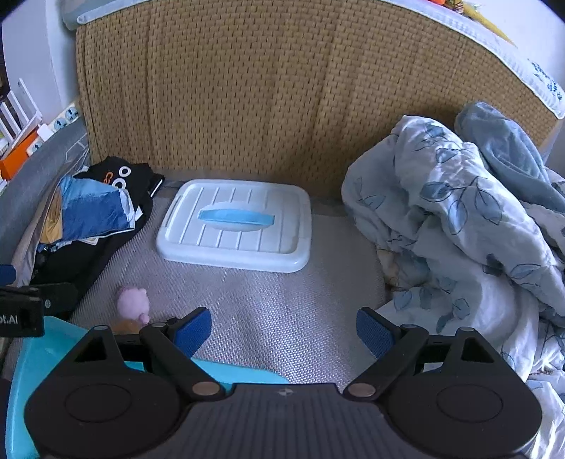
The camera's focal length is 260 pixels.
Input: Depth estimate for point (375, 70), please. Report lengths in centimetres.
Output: Roughly 36.1 centimetres.
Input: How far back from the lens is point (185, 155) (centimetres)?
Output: Approximately 50.4 centimetres.
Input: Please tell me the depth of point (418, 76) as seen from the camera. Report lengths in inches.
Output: I'd estimate 14.0 inches.
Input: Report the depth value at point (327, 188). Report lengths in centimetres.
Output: Around 51.5 centimetres.
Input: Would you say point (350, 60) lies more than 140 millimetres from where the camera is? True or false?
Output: true
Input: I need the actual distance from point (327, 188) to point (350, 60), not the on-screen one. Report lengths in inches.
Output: My estimate is 10.2 inches.
